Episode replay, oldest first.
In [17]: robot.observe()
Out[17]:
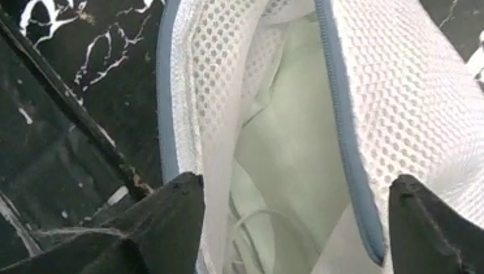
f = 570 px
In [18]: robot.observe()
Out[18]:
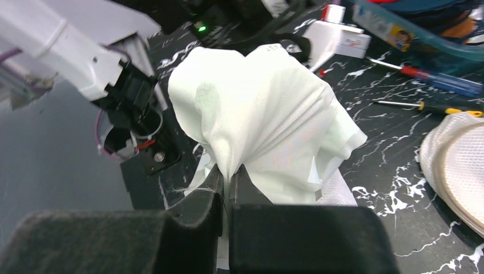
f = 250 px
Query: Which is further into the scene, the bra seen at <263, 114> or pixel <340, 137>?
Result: pixel <340, 137>
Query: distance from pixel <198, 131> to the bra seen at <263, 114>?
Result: 35 millimeters
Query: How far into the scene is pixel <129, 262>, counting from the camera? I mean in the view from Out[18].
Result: 29 millimeters
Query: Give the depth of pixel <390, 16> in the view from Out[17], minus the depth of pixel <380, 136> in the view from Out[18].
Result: -194 millimeters
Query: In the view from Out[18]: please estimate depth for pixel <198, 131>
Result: 129 millimeters
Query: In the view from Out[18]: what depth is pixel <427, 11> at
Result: 400 millimeters
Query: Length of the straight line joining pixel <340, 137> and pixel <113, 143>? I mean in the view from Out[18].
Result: 465 millimeters
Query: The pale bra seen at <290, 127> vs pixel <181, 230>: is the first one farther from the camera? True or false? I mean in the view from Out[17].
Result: true
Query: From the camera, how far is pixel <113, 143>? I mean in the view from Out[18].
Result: 494 millimeters
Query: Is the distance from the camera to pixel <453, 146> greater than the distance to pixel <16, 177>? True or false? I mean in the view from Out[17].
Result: false
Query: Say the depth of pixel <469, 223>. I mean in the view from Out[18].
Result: 311 millimeters
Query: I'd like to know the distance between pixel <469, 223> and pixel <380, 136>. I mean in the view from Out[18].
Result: 159 millimeters
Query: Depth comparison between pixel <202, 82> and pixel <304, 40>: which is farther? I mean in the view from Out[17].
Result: pixel <304, 40>
